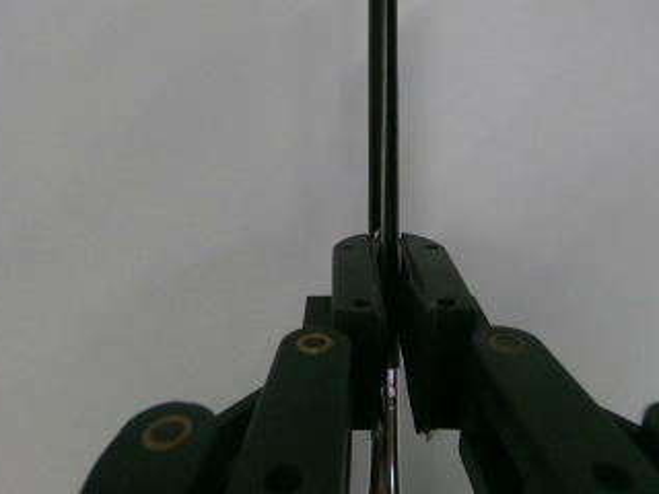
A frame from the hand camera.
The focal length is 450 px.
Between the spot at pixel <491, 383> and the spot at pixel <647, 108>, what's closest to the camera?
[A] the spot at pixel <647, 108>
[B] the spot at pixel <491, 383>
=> B
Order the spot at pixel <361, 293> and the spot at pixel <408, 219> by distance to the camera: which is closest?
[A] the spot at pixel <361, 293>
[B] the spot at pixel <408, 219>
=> A
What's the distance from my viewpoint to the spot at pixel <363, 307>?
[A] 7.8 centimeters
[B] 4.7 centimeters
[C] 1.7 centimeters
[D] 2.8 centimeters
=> A
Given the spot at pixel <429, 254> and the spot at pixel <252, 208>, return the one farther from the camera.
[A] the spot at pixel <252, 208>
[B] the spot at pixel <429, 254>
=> A
